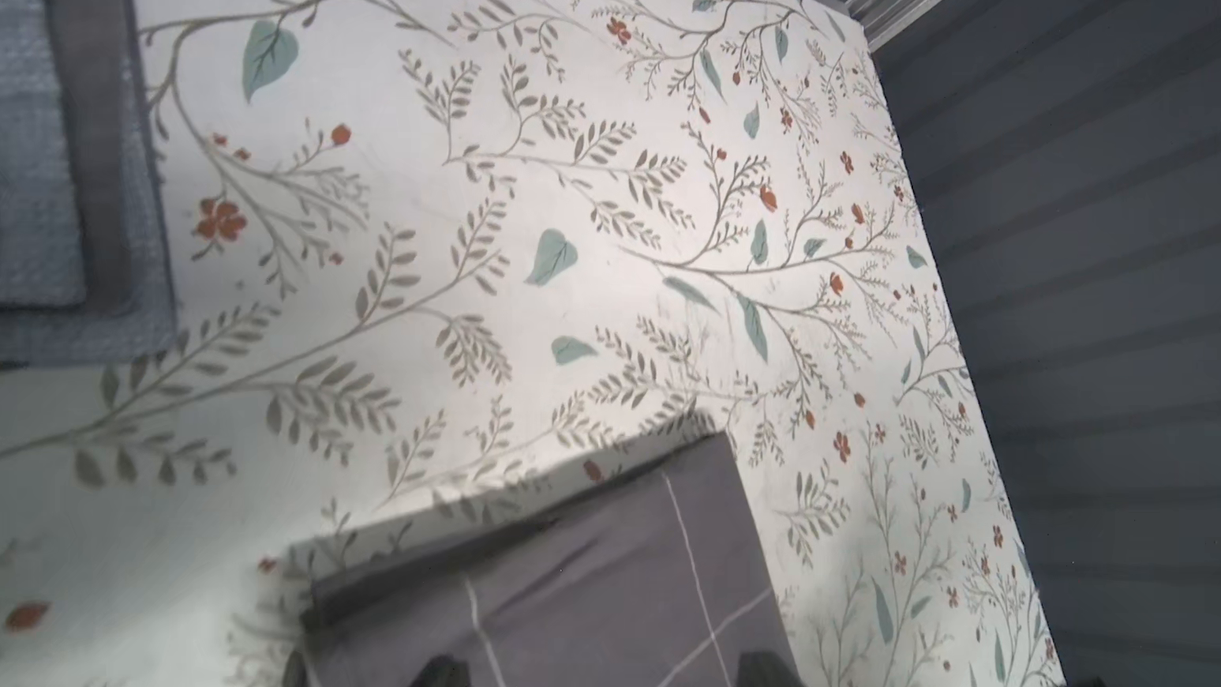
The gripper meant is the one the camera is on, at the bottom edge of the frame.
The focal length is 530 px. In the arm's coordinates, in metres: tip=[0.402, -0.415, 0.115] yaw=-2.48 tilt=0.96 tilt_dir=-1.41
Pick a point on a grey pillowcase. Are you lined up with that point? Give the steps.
Grey pillowcase: pixel (601, 610)
Going straight down, the gripper lands at: (439, 635)
Gap right in the image: about 0.058 m
Gap up in the image: about 0.004 m
Image right, in the arm's axes = (cos(yaw), sin(yaw)) = (cos(-2.48), sin(-2.48)) = (-0.789, -0.614)
Image up, in the arm's axes = (-sin(yaw), cos(yaw)) = (0.614, -0.789)
Move = gap right * image right + gap up * image up = 0.058 * (-0.789, -0.614) + 0.004 * (0.614, -0.789) = (-0.043, -0.039) m
Target = tip + move = (0.402, -0.415) + (-0.043, -0.039) = (0.359, -0.454) m
Length of the move = sqrt((-0.043)^2 + (-0.039)^2) = 0.058 m
Lined up (within 0.02 m)? 0.058 >= 0.02, so no
